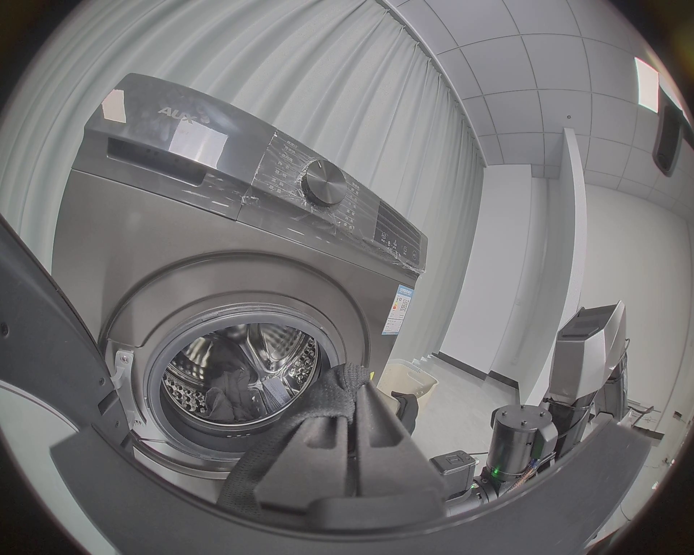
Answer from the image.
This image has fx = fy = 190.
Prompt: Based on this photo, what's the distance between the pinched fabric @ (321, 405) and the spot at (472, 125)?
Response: Straight line: 3014 mm.

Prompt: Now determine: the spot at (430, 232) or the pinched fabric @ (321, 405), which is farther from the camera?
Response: It's the spot at (430, 232).

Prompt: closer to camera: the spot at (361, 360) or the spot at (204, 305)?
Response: The closer one is the spot at (204, 305).

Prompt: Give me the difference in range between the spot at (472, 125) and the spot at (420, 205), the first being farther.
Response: Roughly 421 mm.

